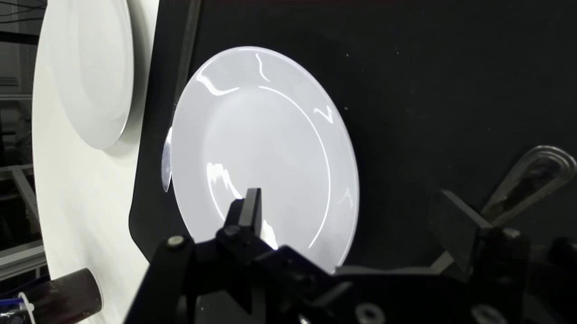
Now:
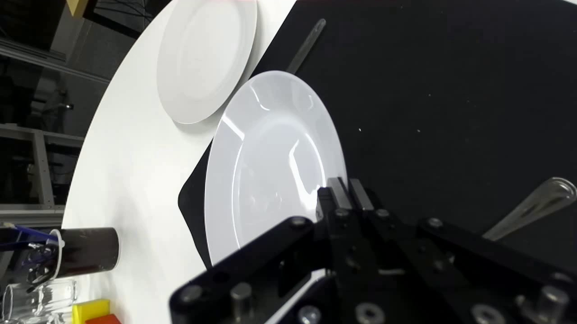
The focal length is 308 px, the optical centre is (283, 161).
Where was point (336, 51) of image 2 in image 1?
[226, 19]
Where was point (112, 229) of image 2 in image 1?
[87, 270]
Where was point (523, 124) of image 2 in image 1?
[481, 70]
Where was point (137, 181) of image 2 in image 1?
[90, 216]
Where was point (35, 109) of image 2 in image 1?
[8, 143]
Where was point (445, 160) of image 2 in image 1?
[388, 141]
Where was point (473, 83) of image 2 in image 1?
[400, 24]
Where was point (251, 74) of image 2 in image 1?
[150, 72]
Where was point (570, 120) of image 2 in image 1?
[548, 50]
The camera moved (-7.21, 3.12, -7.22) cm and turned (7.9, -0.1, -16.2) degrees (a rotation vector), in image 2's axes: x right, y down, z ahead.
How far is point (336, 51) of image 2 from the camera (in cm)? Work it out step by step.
Match in image 1: (226, 19)
Lens distortion: small
Without the rotation = (226, 19) rotated by (-7.9, 0.1, 16.2) degrees = (263, 58)
Disparity in x = 263 - 336 = -73 px
Pixels from centre = 263 - 283 = -20 px
Depth = (focal length * move right - pixels from centre * move ahead) / disparity = (308 * (-7.21) - (-20) * (-7.22)) / (-73) = (-2220.68 - 144.4) / (-73) = -2365.08 / (-73) = 32.4 cm
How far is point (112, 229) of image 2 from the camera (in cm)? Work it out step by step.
Match in image 1: (87, 270)
Lens distortion: small
Without the rotation = (87, 270) rotated by (-7.9, 0.1, 16.2) degrees = (49, 256)
Disparity in x = 49 - 112 = -63 px
Pixels from centre = 49 - 283 = -234 px
Depth = (focal length * move right - pixels from centre * move ahead) / disparity = (308 * (-7.21) - (-234) * (-7.22)) / (-63) = (-2220.68 - 1689.48) / (-63) = -3910.16 / (-63) = 62.1 cm
